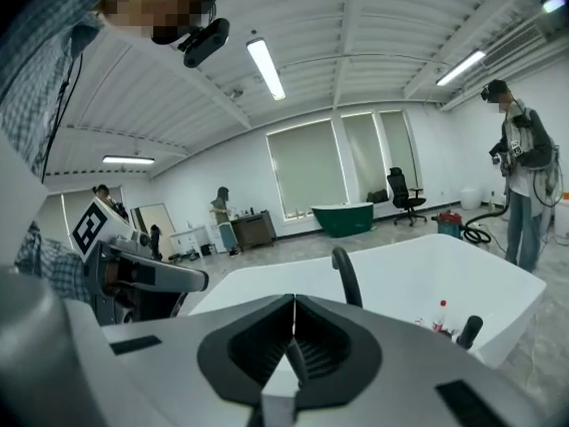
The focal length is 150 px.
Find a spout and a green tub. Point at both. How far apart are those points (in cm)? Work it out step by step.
Spout: pixel (347, 274), depth ≈ 22.4 cm
Green tub: pixel (343, 217), depth ≈ 274.3 cm
Difference across the image ≈ 84.3 cm
Depth difference = 274.3 − 22.4 = 251.9 cm
Total distance = √(difference across the image² + depth difference²) = √(84.3² + 251.9²) = 265.6 cm
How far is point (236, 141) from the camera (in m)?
3.326
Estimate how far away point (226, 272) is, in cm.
240.8
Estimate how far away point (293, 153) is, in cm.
332.3
